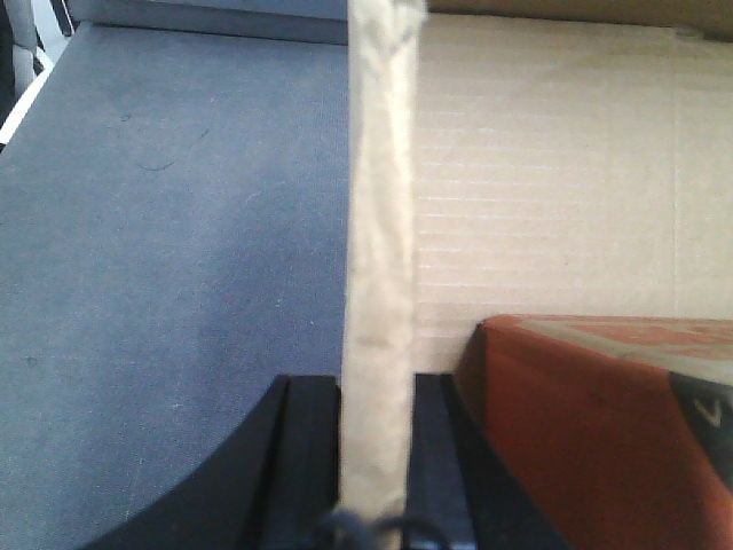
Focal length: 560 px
At what distance from the camera does the spot at pixel 584,178 appear? (in millimetres)
=> 263
Can you tell how far the spot at pixel 575,515 is from the camera? (in millimetres)
=> 158
Estimate how far from the lens the spot at pixel 115,391 is. (in millimetres)
=> 486
